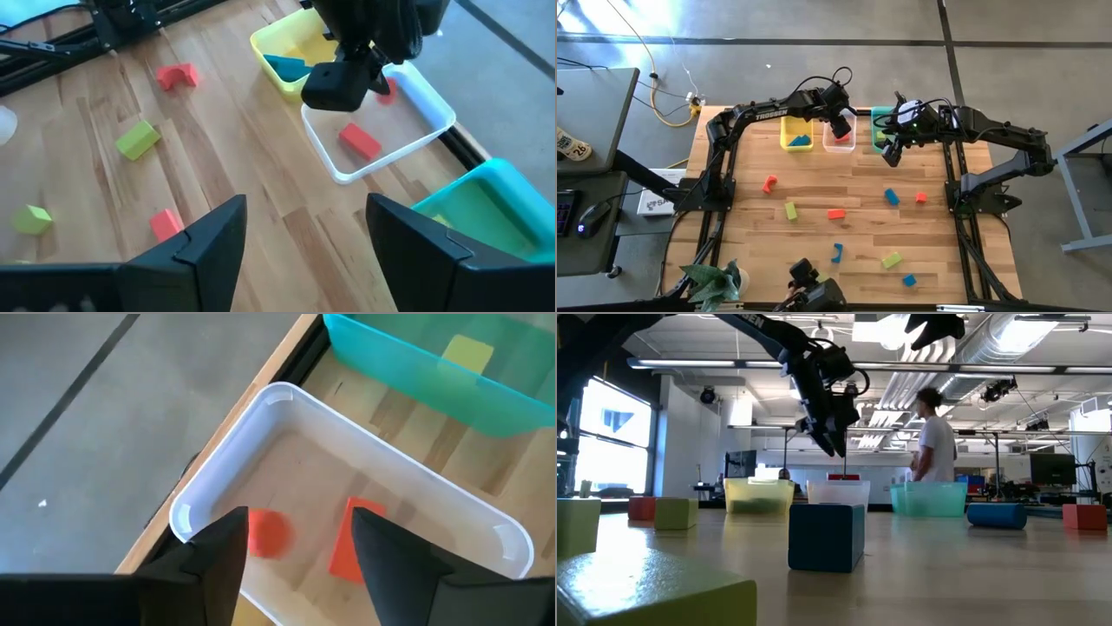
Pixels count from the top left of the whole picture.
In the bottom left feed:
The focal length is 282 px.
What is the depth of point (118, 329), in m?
1.076
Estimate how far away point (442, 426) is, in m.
0.229
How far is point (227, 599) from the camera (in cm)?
7.7
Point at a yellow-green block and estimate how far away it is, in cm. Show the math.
Location: (469, 353)
Edge pixels: (449, 343), (487, 361)
Span in pixels = √((487 − 449)² + (361 − 343)²) = 42 px
Real span ≈ 3.1 cm
Depth = focal length × real span / span in pixels = 282 × 3.1 / 42 = 20.8 cm
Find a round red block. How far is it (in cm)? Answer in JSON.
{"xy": [270, 530], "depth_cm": 23.3}
